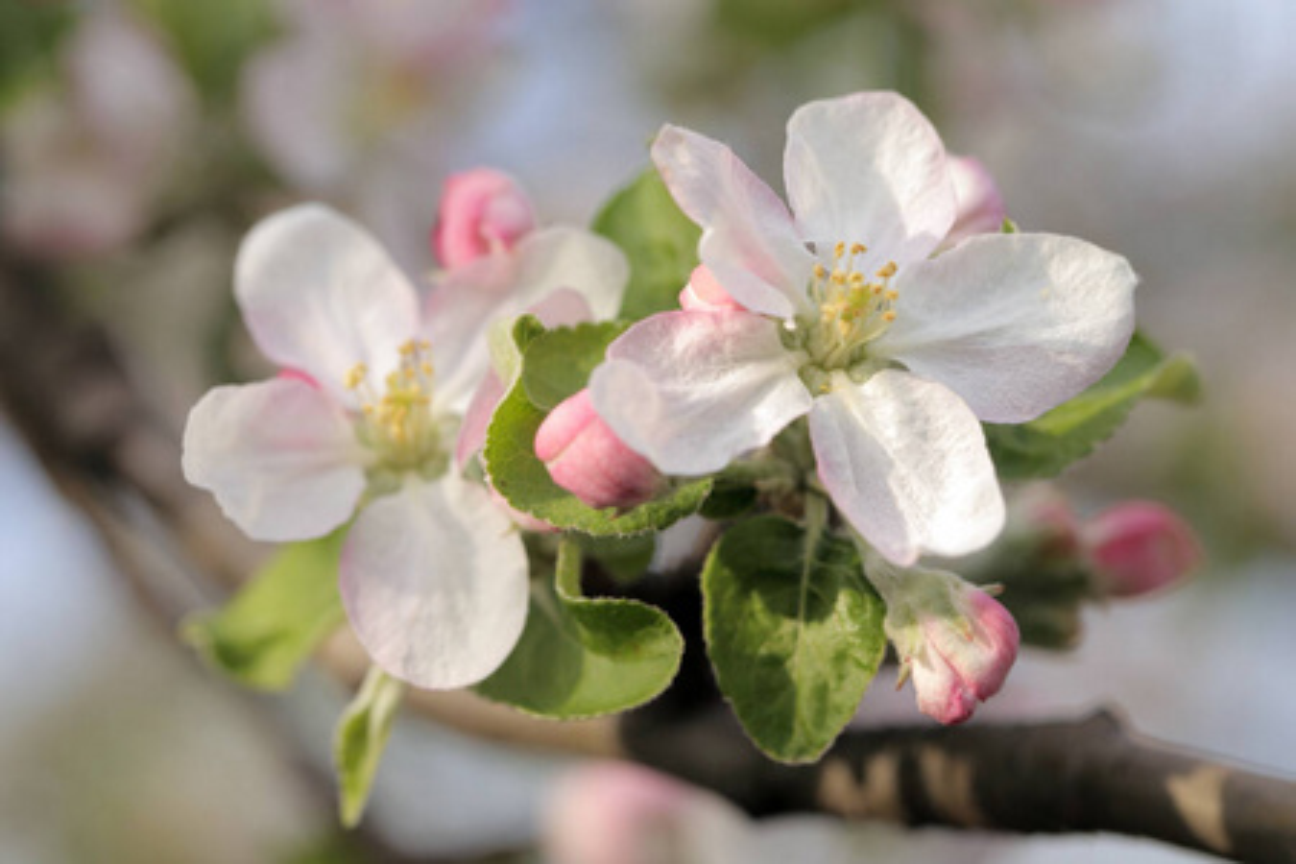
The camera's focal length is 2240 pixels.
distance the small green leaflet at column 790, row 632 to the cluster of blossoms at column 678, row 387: 2 centimeters
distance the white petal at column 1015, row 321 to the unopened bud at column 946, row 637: 3 centimeters
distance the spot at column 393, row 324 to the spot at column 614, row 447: 5 centimeters
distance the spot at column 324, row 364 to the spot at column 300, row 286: 1 centimeter
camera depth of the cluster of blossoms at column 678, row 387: 18 centimeters
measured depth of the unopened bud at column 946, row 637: 18 centimeters
